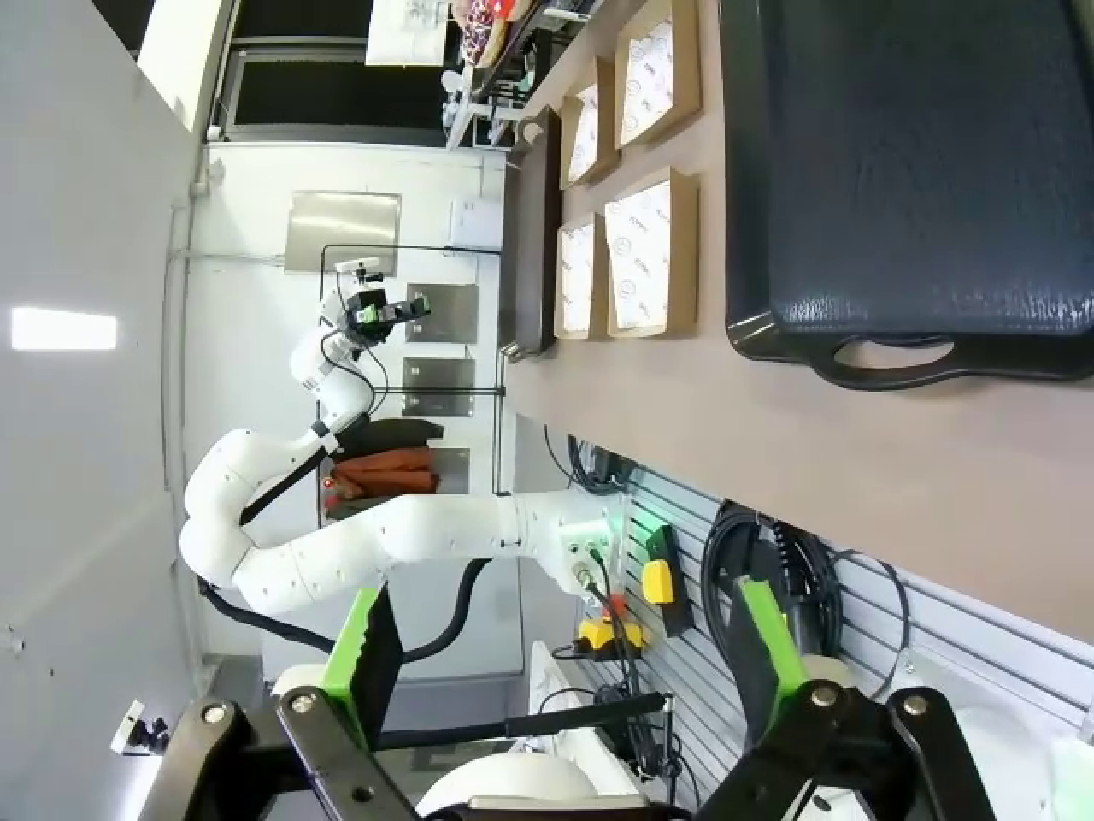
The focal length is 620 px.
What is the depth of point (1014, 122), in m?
0.204
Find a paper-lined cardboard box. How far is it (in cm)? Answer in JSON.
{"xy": [583, 240], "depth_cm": 74.9}
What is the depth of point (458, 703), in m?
4.250
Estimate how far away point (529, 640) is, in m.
4.316
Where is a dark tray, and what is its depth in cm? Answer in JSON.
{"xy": [910, 137], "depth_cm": 27.0}
